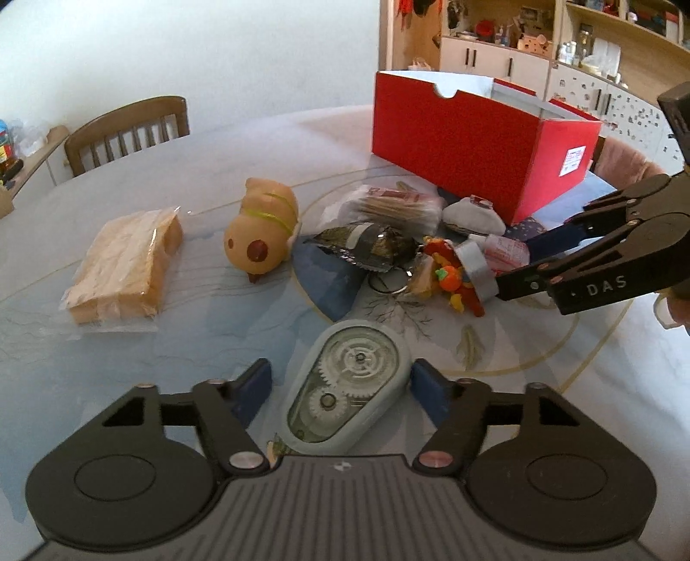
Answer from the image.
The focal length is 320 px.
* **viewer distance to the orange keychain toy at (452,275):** 18.5 cm
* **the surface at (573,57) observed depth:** 123.0 cm
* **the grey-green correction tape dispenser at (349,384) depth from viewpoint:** 14.6 cm
